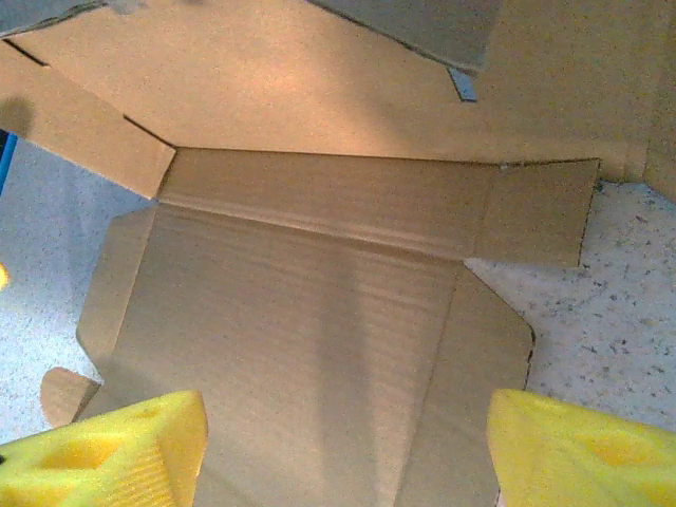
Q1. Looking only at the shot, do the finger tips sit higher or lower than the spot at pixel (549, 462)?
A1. higher

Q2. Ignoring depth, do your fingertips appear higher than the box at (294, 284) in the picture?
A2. no

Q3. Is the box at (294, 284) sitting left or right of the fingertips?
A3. left

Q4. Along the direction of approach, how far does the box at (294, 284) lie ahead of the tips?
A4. 15.2 cm

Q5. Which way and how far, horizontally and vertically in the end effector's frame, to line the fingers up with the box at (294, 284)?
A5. 3.0 cm to the left, 5.5 cm down

